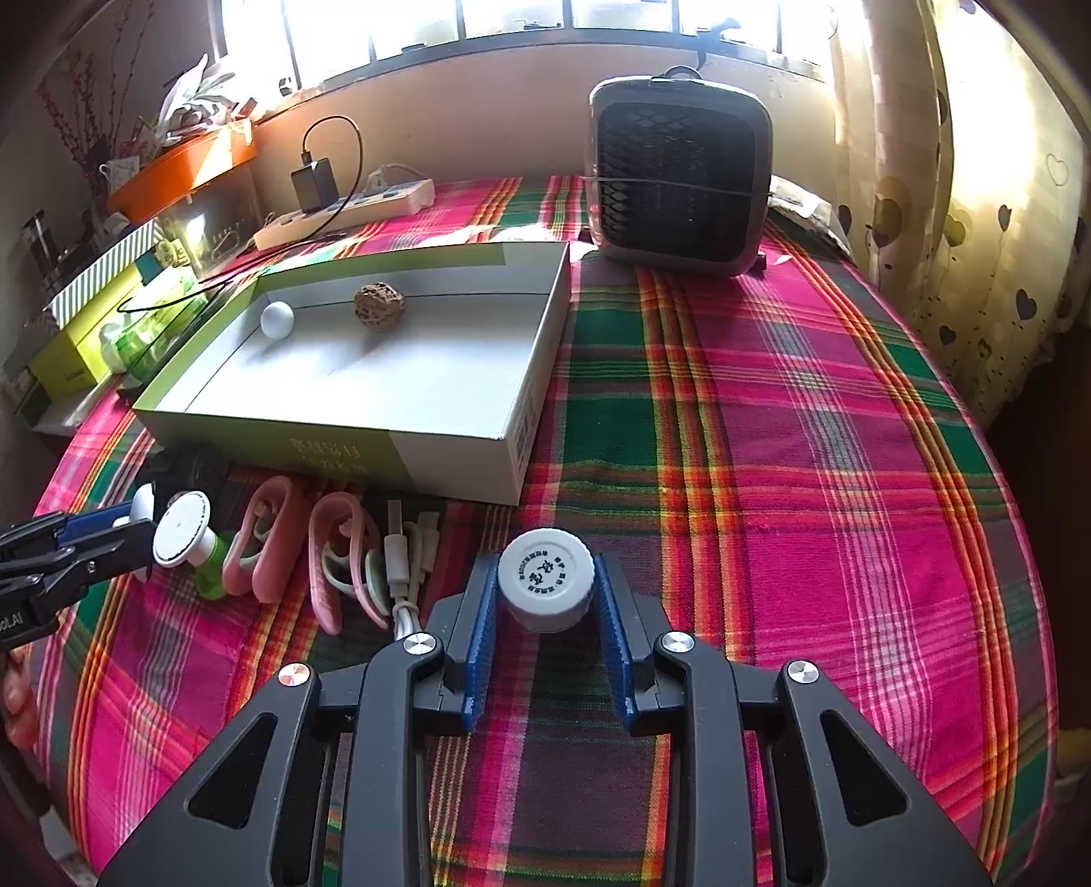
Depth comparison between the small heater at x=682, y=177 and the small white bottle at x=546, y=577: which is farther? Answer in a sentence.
Seen from the camera, of the small heater at x=682, y=177 and the small white bottle at x=546, y=577 the further one is the small heater.
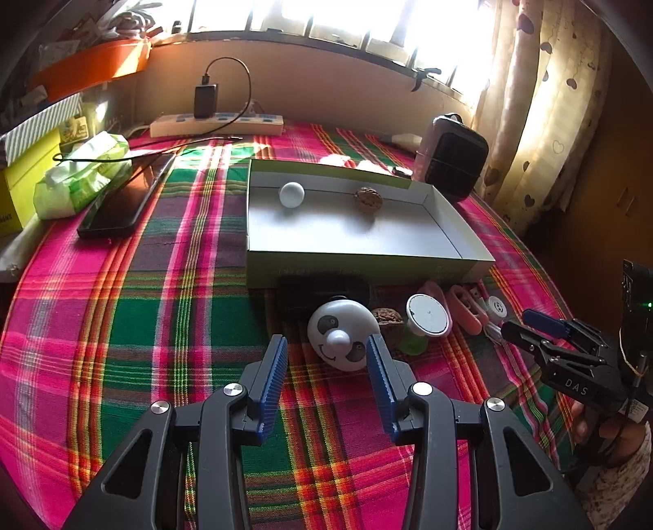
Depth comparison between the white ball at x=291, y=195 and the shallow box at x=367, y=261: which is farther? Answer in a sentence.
Seen from the camera, of the white ball at x=291, y=195 and the shallow box at x=367, y=261 the further one is the white ball.
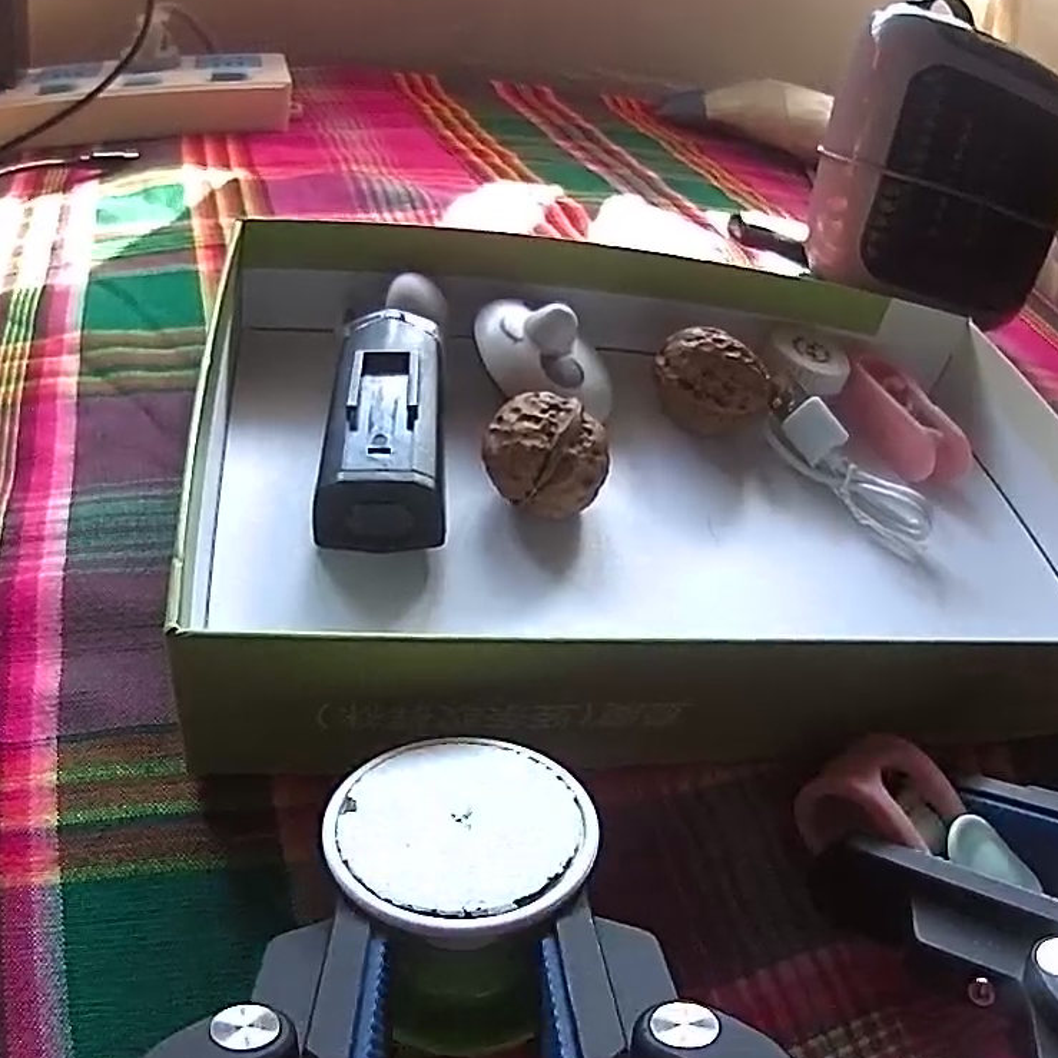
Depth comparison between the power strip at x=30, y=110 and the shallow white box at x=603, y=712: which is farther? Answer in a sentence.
Seen from the camera, of the power strip at x=30, y=110 and the shallow white box at x=603, y=712 the further one is the power strip.
